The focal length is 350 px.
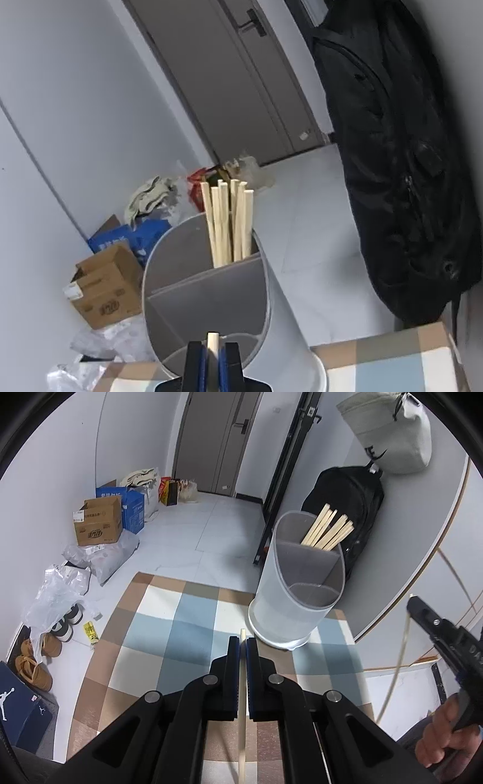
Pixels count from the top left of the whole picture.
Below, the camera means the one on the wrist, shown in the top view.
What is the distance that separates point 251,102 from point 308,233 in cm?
134.0

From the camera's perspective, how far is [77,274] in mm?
1181

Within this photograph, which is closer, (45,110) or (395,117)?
(395,117)

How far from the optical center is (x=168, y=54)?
7.829 feet

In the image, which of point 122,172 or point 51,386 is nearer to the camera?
point 51,386

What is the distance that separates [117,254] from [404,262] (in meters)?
0.98

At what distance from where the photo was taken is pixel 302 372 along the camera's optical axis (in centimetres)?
23.8

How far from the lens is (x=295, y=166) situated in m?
2.28

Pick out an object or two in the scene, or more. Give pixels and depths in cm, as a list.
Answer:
- stored chopsticks [230,225]: 26.3 cm

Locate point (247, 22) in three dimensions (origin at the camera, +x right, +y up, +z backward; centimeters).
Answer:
(6.2, 121.1, -217.1)

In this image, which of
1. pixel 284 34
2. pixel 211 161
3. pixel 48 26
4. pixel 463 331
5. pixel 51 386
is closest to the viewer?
pixel 463 331

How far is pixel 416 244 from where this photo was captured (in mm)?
369

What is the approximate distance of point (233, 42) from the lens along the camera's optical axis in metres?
2.26

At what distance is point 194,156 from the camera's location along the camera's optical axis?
8.473 ft

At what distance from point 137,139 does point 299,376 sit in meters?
1.95

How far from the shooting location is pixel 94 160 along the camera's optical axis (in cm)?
159.7

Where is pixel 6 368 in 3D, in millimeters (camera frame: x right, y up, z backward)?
(-758, -526, -817)

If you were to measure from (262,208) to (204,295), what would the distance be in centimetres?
159.7
